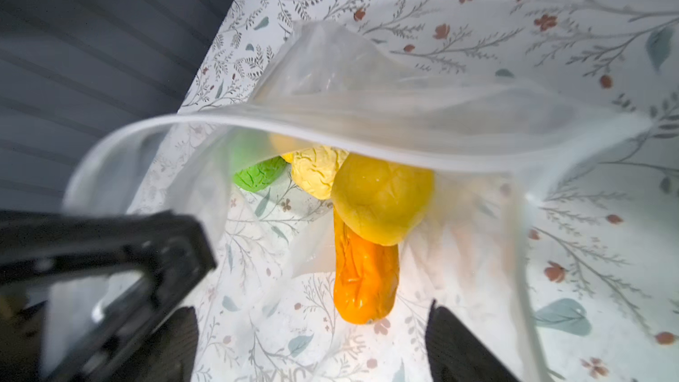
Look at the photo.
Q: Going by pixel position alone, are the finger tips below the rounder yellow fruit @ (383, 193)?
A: yes
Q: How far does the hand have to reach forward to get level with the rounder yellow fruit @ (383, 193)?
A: ~7.3 cm
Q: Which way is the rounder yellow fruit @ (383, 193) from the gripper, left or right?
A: right
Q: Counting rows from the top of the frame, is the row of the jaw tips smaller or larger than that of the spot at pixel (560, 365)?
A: smaller
